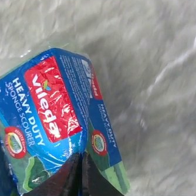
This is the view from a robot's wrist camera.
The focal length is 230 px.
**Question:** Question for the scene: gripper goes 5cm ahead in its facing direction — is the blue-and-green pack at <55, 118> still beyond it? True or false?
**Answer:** False

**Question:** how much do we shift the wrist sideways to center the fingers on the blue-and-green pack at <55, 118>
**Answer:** My estimate is 17mm left.

